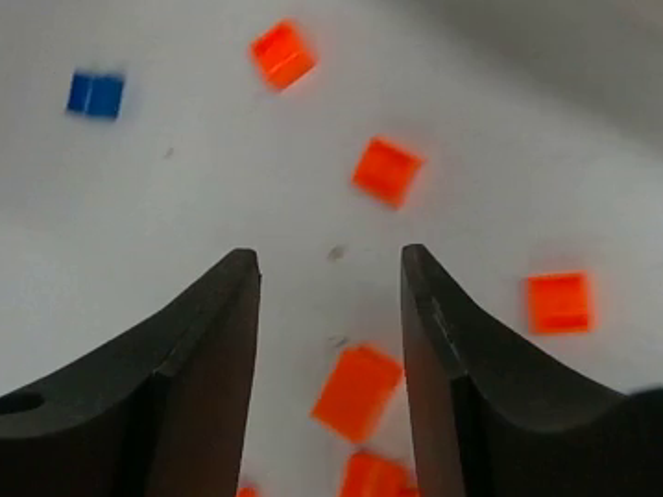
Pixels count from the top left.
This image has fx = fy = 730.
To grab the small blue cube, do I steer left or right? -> left
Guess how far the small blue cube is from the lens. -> 10.1 inches
